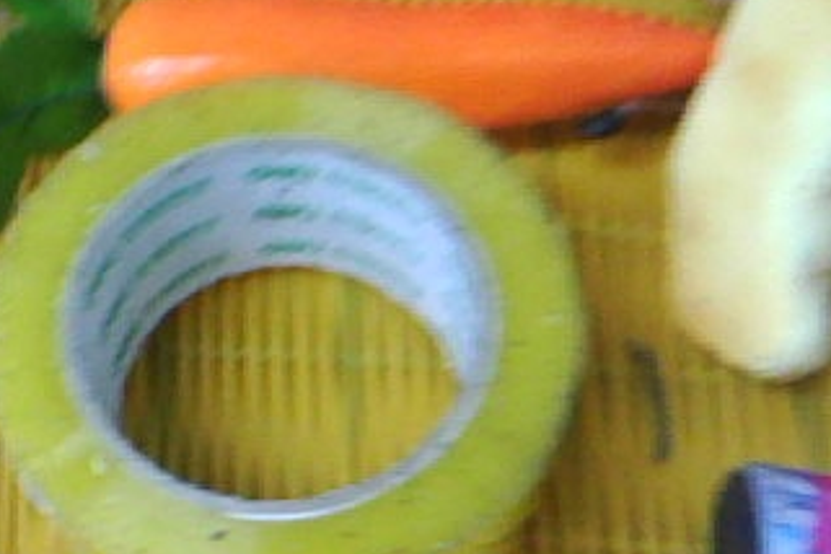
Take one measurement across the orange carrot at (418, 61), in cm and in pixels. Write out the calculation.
True size ≈ 13.4 cm
Edges: (104, 50), (702, 71)
Size in the image = √((702 - 104)² + (71 - 50)²) = 598 px
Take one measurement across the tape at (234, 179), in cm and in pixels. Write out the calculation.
True size ≈ 11.3 cm
Edges: (22, 211), (532, 497)
Size in the image = √((532 - 22)² + (497 - 211)²) = 585 px
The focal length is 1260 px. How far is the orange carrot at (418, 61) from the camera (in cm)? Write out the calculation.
Distance = focal length × true size / size in the image = 1260 × 13.4 / 598 = 28.2 cm
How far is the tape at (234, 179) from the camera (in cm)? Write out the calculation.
Distance = focal length × true size / size in the image = 1260 × 11.3 / 585 = 24.3 cm
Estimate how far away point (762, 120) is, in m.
0.262
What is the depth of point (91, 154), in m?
0.260
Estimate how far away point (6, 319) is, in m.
0.242
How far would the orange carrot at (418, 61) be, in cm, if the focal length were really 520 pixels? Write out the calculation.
Distance = focal length × true size / size in the image = 520 × 13.4 / 598 = 11.7 cm
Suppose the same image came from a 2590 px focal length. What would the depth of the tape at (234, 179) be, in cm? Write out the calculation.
Distance = focal length × true size / size in the image = 2590 × 11.3 / 585 = 50.0 cm
